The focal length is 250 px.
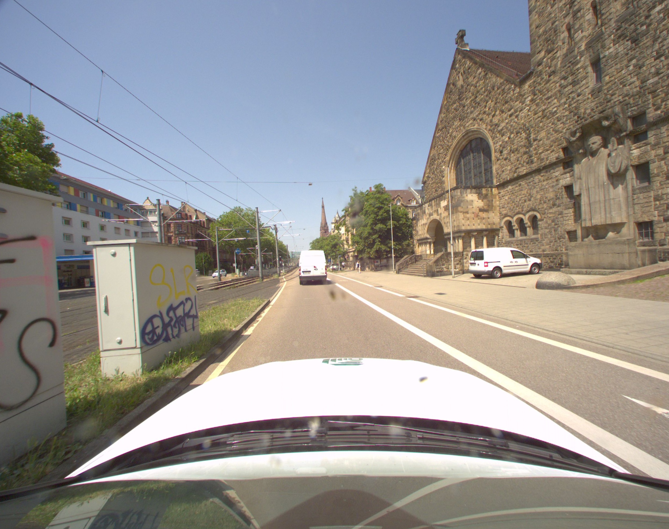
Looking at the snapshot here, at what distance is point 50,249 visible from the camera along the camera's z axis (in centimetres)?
228

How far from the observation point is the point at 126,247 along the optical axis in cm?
330

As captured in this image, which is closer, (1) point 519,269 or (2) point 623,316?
(2) point 623,316

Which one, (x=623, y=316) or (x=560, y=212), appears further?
(x=560, y=212)

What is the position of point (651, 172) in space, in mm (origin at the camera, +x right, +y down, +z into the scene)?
(14159, -4047, 11367)

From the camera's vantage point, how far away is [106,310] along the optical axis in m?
3.27

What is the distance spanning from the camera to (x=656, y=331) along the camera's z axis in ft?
15.2

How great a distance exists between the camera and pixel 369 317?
6.76 m

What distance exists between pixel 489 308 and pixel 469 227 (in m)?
14.0

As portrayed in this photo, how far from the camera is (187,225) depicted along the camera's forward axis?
70.4 meters

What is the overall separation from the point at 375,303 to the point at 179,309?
252 inches

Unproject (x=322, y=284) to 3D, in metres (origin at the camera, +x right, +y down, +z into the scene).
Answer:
(-1.18, 1.48, 17.81)

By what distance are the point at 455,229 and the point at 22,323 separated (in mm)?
21709

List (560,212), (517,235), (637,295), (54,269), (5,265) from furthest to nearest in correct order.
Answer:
(517,235) > (560,212) > (637,295) > (54,269) > (5,265)

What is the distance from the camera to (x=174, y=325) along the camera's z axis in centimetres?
403

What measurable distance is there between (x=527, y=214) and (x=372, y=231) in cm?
1816

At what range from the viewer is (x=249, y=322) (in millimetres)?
6497

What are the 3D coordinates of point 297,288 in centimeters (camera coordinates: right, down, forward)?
(-253, 154, 1518)

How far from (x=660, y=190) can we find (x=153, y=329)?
19.0 m

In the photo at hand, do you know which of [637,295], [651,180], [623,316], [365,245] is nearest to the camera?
[623,316]

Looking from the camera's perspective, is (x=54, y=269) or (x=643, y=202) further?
(x=643, y=202)

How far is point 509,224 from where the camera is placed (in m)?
19.7

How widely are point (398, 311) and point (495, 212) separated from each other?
17.2 metres
